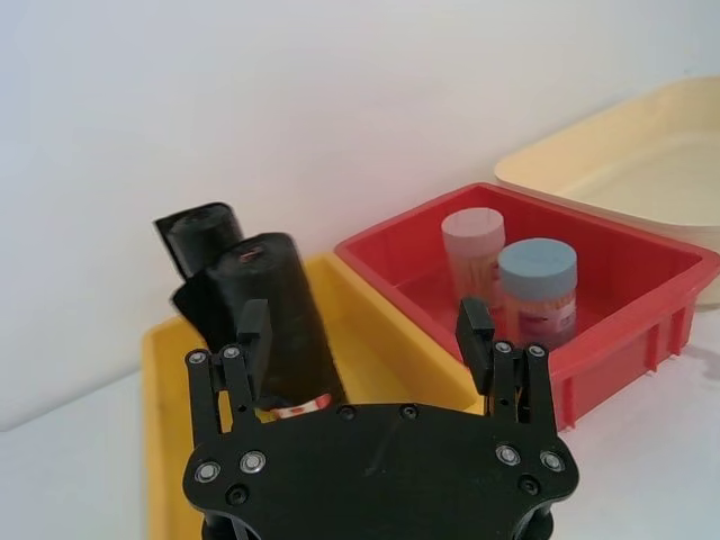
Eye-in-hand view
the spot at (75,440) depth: 14.4 in
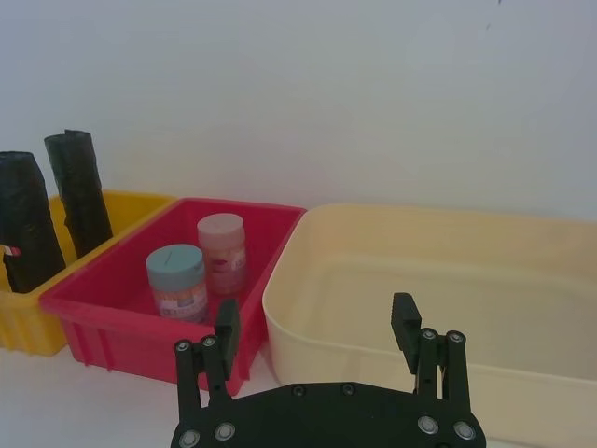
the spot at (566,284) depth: 16.5 in
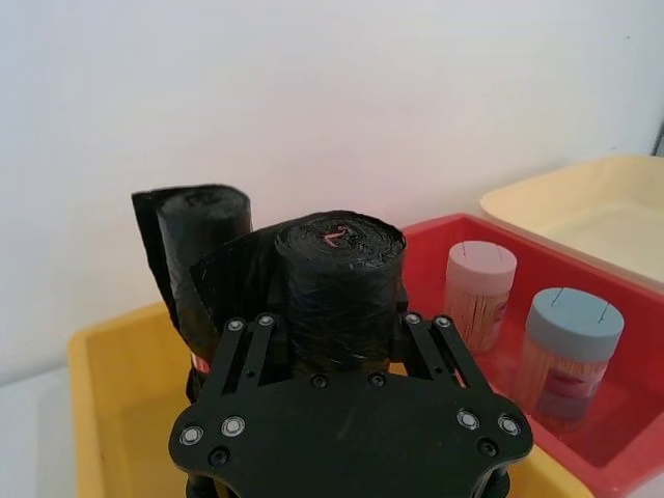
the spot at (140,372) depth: 11.2 in
